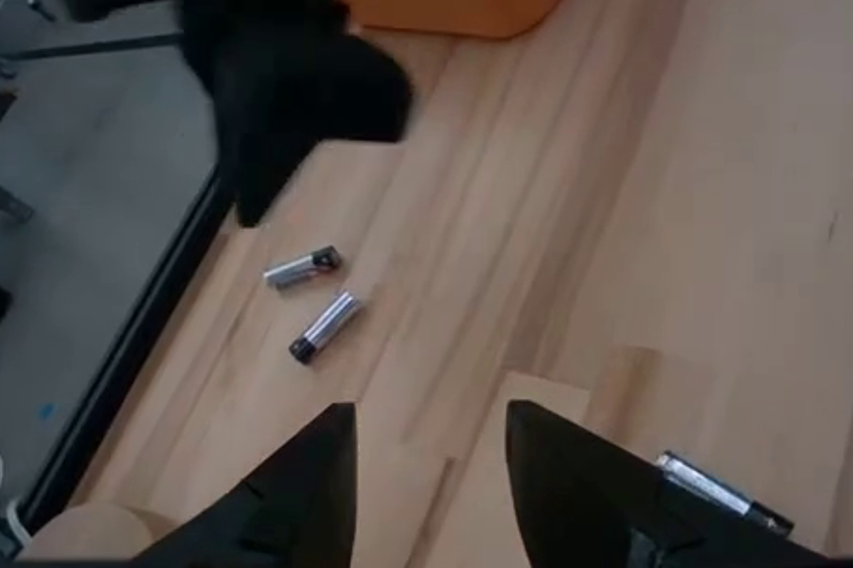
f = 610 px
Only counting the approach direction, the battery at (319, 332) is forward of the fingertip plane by 23.0 cm.
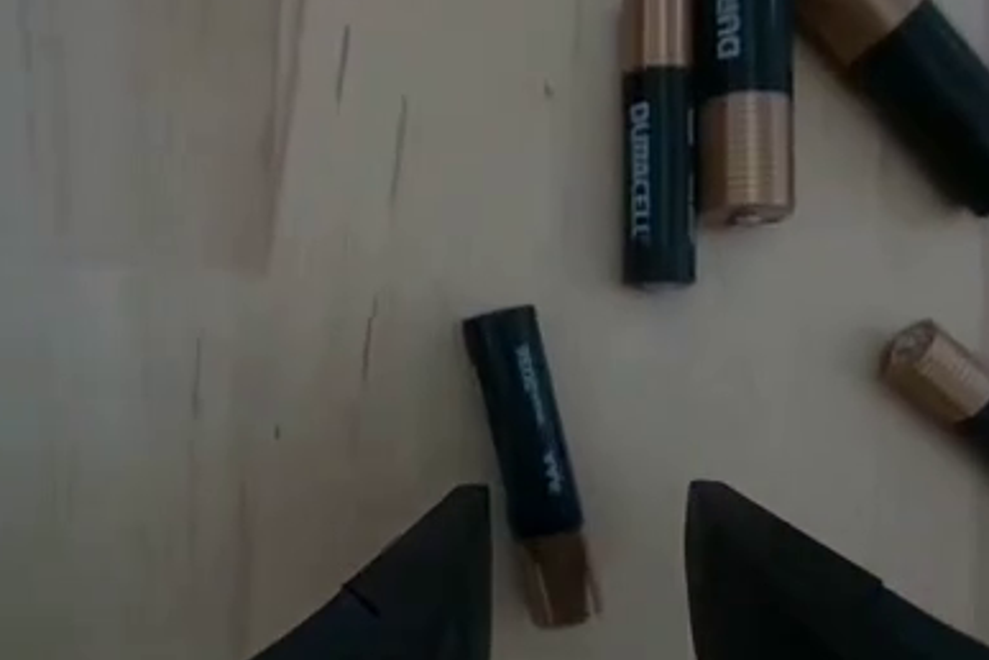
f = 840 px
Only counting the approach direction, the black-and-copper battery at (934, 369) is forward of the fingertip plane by 1.7 cm.
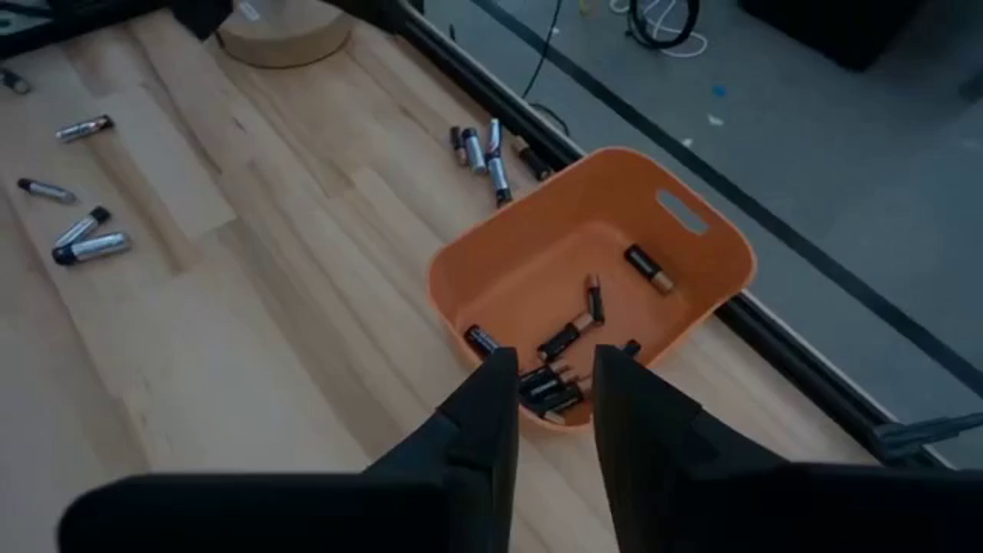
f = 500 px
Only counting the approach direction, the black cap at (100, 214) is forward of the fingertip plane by 29.6 cm.
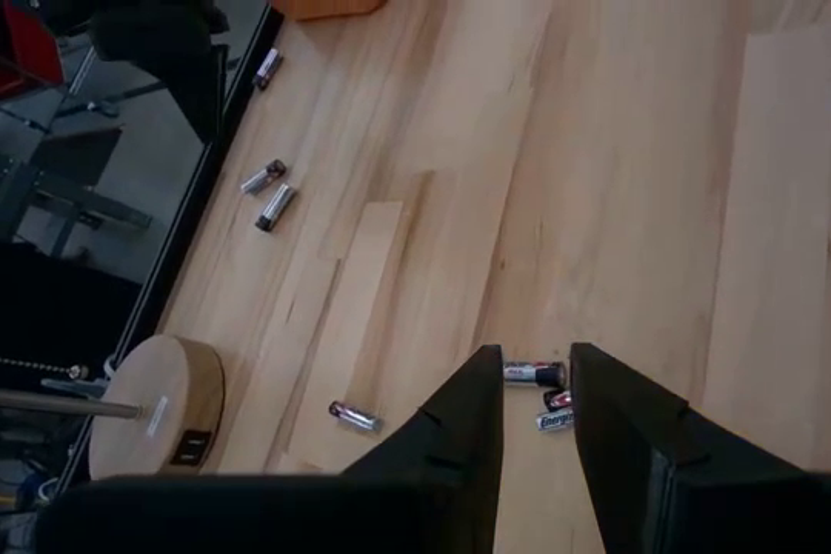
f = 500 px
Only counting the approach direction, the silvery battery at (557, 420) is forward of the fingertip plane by 12.8 cm.
